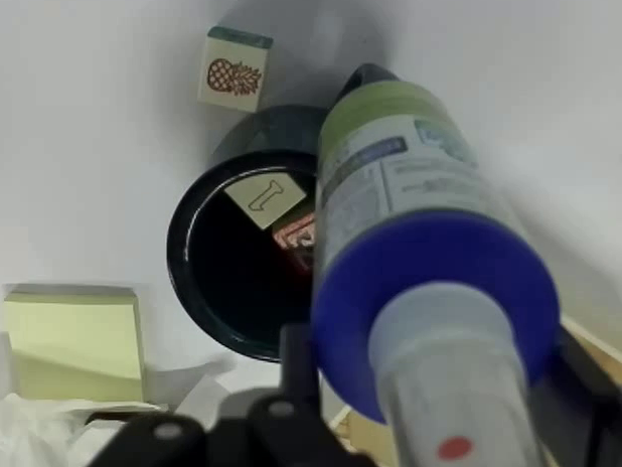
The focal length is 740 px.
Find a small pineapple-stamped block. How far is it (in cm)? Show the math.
Pixel: (234, 63)
Edge pixels: (225, 106), (241, 31)
Size in pixels = sqrt((241 - 225)**2 + (106 - 31)**2) = 77 px
Physical size ~ 3.6 cm
Depth = focal length * physical size / size in pixels = 740 * 3.6 / 77 = 34.6 cm
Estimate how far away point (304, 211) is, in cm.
35.8
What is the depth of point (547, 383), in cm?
15.4
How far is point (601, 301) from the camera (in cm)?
41.6
